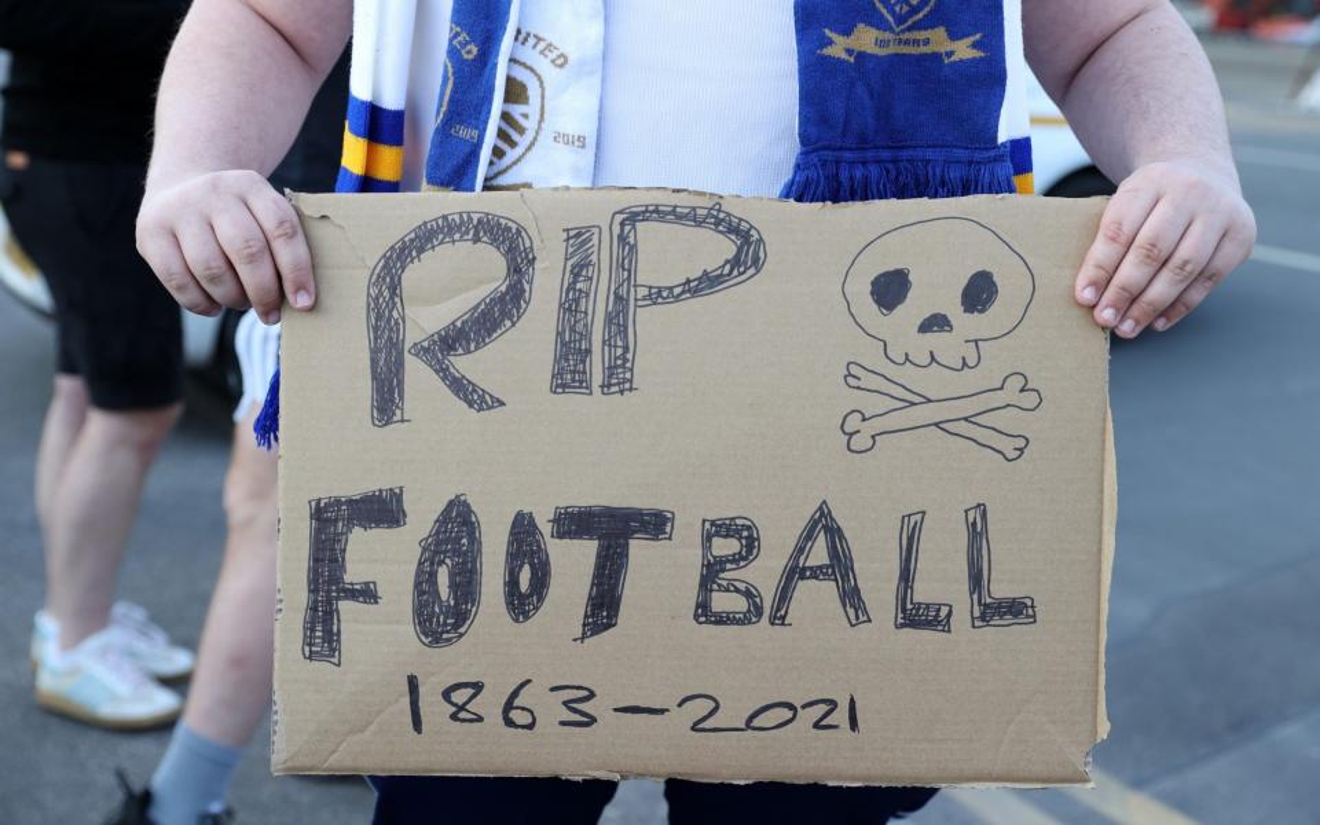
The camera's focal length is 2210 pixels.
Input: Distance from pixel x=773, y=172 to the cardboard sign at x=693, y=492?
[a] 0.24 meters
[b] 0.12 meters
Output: [a] 0.24 meters
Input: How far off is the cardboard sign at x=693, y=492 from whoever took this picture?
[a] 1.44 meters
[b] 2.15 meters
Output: [a] 1.44 meters
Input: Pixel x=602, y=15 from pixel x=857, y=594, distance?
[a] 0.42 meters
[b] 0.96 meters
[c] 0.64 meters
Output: [a] 0.42 meters
